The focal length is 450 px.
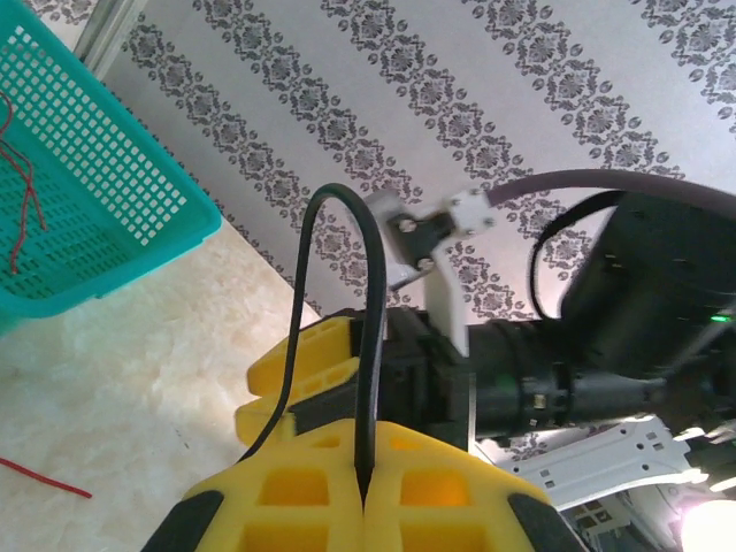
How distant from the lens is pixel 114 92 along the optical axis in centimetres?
73.5

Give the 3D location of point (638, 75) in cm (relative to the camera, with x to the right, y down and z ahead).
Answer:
(34.4, -25.2, 55.2)

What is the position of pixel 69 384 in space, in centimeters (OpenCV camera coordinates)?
(-24.9, 9.0, 38.3)

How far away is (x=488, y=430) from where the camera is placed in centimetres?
21.1

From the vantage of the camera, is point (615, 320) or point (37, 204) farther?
point (37, 204)

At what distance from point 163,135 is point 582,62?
0.630 m

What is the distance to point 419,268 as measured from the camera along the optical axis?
19.8 centimetres

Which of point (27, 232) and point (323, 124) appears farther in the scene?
point (323, 124)

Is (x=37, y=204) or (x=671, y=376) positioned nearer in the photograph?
(x=671, y=376)

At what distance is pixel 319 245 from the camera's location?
74.9cm

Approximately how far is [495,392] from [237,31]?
2.142ft

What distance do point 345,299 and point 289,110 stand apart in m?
0.314

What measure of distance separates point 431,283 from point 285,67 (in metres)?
0.564

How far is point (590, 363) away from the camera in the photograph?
208mm

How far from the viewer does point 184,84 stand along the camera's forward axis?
702mm

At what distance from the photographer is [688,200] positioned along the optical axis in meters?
0.179

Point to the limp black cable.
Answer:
(374, 299)

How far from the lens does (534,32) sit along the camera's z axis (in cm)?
56.2
